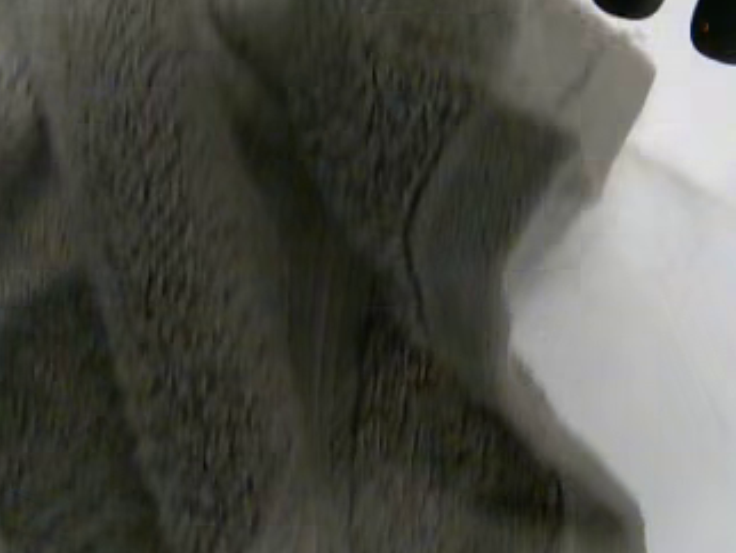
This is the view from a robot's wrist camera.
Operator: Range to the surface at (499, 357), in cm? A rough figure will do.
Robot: roughly 18cm
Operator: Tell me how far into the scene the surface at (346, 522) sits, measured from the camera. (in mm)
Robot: roughly 179mm
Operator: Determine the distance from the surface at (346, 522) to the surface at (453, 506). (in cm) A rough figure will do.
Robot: roughly 2cm
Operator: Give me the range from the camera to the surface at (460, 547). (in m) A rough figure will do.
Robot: roughly 0.17m
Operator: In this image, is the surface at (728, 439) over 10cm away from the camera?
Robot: yes
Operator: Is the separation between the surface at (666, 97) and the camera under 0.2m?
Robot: no
